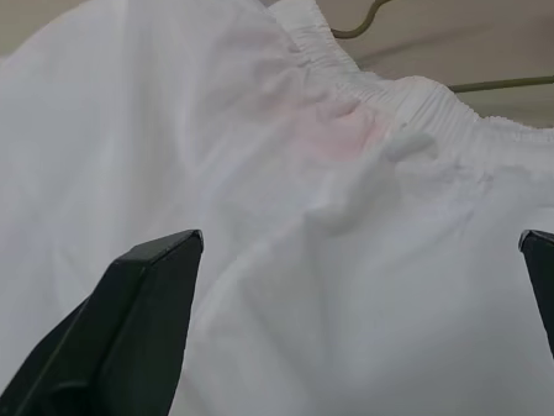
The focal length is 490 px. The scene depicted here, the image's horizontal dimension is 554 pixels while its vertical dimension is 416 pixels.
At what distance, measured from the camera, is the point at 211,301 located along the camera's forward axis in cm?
16.2

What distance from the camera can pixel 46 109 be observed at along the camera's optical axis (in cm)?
24.8

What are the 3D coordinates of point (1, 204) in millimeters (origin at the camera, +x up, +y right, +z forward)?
(1, -117, 215)

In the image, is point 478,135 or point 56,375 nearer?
point 56,375

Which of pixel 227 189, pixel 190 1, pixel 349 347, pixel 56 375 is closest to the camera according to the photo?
pixel 56 375

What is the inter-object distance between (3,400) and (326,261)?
12.8 cm

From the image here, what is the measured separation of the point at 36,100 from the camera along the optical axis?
0.828 ft

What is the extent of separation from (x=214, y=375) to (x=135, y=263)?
8.1 centimetres

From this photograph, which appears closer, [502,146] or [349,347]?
[349,347]

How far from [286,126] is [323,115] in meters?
0.02

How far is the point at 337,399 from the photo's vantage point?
14.9 cm

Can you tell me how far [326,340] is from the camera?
16.1cm

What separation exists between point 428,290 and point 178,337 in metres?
0.12

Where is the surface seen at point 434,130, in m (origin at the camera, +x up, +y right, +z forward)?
(0.037, 0.076, 0.227)

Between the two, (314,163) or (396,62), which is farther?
(396,62)

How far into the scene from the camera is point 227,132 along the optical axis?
0.23 meters

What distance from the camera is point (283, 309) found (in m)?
0.16

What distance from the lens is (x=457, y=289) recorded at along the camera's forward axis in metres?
0.18

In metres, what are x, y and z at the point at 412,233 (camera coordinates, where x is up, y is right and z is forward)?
(-0.011, 0.056, 0.194)

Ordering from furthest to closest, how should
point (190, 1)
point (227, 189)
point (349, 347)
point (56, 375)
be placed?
point (190, 1)
point (227, 189)
point (349, 347)
point (56, 375)

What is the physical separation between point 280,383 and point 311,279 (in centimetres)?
3.8

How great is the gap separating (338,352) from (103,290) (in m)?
0.10

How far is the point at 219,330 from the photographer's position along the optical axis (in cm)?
15.6
